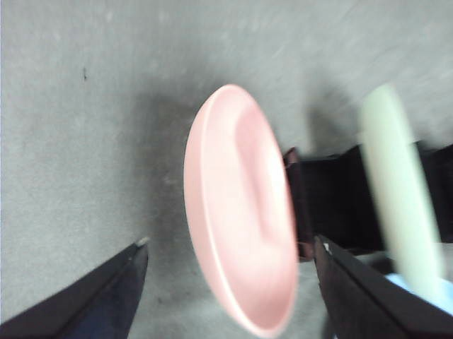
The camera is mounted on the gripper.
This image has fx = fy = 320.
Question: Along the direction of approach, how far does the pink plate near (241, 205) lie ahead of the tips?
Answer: 163 mm

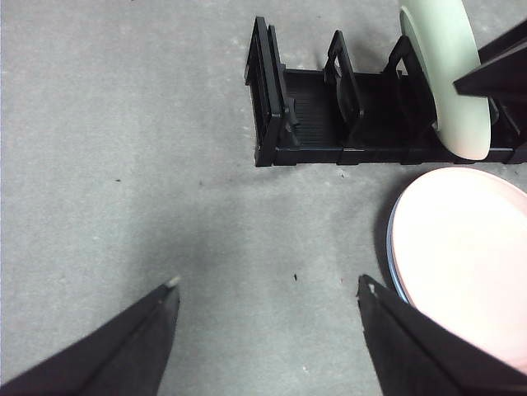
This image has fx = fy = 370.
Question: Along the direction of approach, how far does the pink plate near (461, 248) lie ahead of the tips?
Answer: 226 mm

